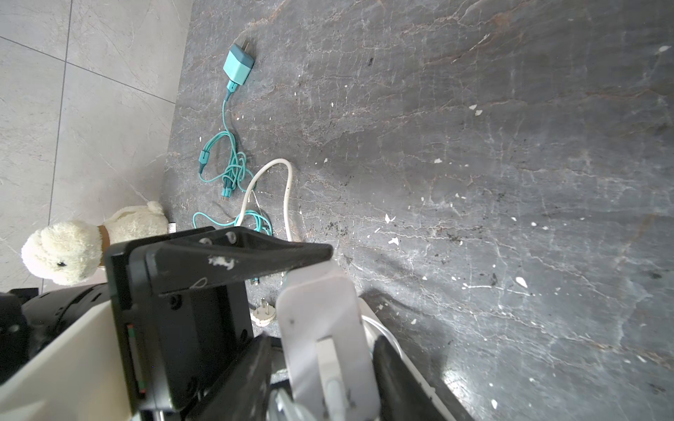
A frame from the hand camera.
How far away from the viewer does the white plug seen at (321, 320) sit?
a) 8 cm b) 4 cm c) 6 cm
a)
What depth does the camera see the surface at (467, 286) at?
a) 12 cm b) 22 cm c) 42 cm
b)
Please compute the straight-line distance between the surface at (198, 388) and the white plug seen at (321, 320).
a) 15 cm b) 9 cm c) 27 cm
b)
